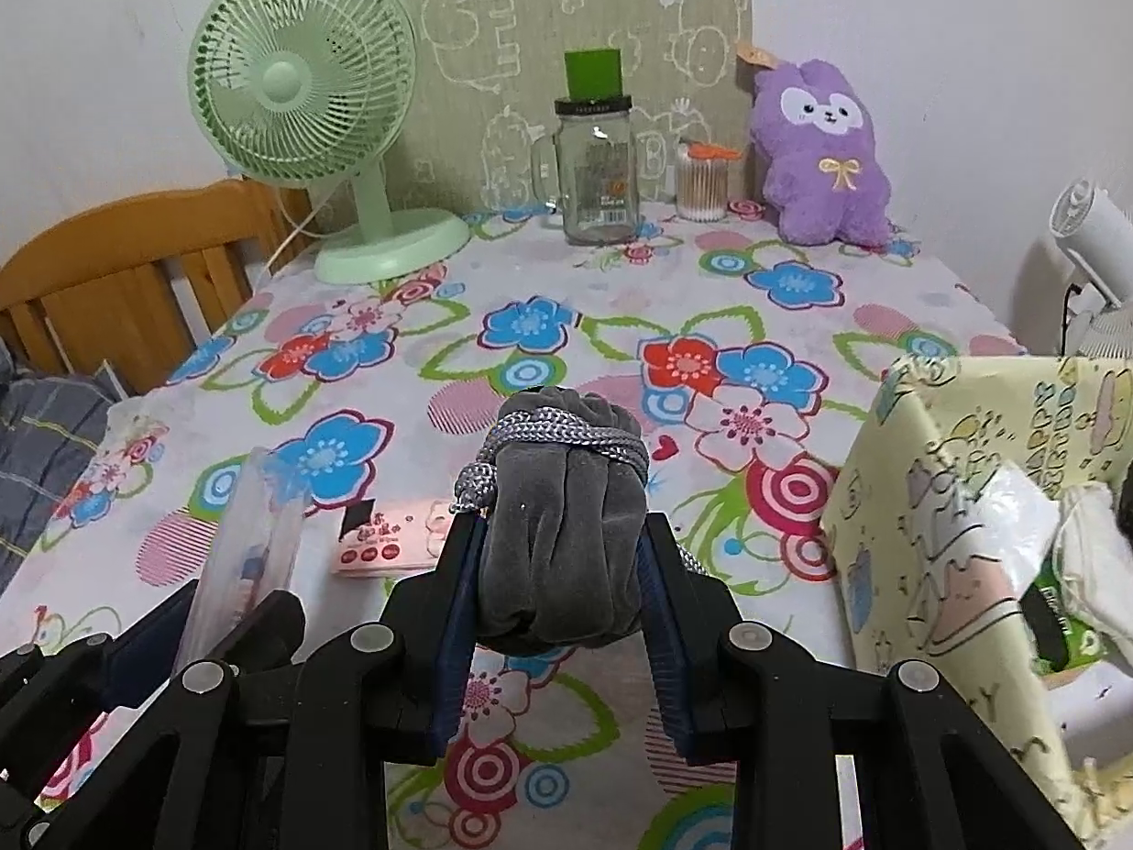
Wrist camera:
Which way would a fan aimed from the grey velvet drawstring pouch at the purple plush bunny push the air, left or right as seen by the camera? right
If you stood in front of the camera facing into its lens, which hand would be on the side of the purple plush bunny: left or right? left
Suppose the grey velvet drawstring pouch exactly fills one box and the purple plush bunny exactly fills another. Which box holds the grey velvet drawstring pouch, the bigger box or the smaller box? the smaller box
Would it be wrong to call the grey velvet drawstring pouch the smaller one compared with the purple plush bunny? no
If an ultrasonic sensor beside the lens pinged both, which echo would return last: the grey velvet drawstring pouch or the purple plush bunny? the purple plush bunny
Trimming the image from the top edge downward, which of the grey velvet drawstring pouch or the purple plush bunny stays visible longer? the grey velvet drawstring pouch
